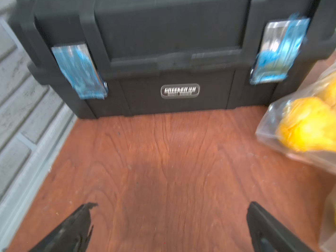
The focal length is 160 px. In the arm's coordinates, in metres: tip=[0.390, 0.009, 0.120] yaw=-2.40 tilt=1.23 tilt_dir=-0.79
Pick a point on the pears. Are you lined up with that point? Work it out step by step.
Pears: pixel (315, 129)
Where the gripper would land if lowered straight down: (182, 240)
Offset right in the picture ≈ 0.166 m
Offset up in the picture ≈ 0.089 m
Picture right, in the arm's axes = (cos(yaw), sin(yaw)) = (cos(-2.40), sin(-2.40)) = (-0.737, -0.675)
Picture up, in the arm's axes = (-sin(yaw), cos(yaw)) = (0.675, -0.737)
Move = offset right × picture right + offset up × picture up = 0.166 × (-0.737, -0.675) + 0.089 × (0.675, -0.737) = (-0.062, -0.178) m
Goal = tip + move = (0.390, 0.009) + (-0.062, -0.178) = (0.328, -0.169) m
Length of the move = √((-0.062)² + (-0.178)²) = 0.188 m
Lined up (within 0.02 m)? 0.188 ≥ 0.02, so no
